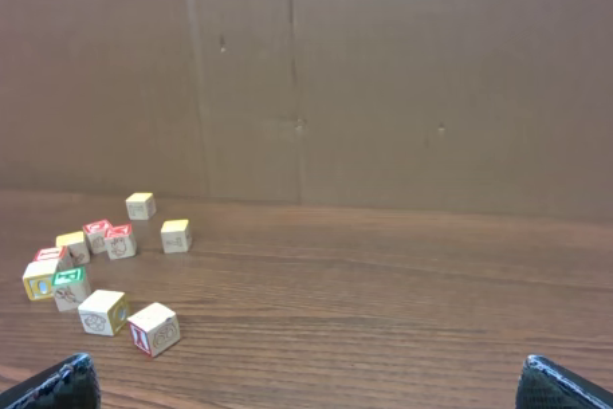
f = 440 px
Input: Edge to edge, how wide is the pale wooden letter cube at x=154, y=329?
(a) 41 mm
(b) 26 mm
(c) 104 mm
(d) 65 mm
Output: (a) 41 mm
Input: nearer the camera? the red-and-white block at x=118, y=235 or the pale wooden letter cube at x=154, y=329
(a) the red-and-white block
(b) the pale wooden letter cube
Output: (b) the pale wooden letter cube
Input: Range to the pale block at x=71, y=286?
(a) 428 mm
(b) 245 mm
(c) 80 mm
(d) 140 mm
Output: (a) 428 mm
